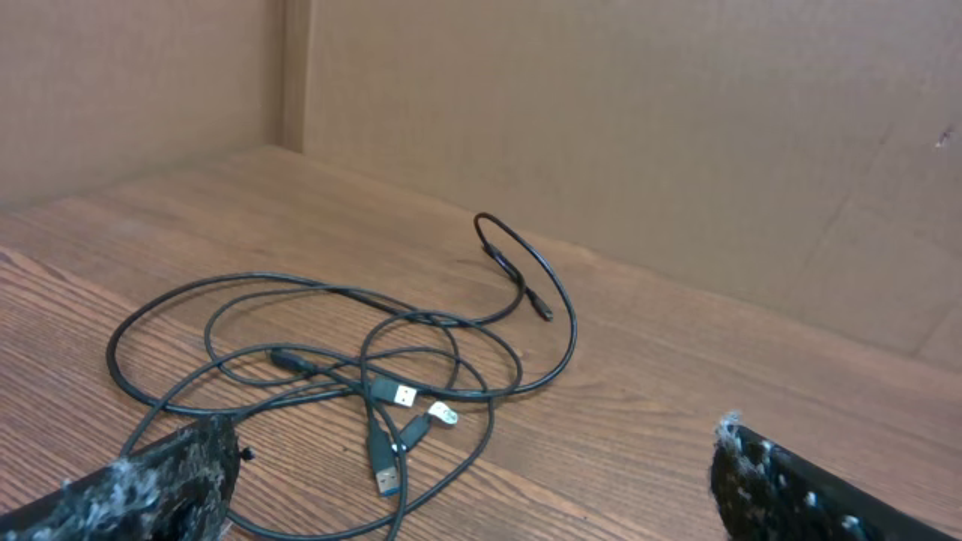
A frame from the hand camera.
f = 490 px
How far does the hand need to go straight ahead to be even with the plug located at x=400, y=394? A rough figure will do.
Approx. 7 in
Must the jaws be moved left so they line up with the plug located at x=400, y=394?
Yes
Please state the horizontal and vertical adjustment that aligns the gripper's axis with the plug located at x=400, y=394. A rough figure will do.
Left: 2 in, then down: 6 in
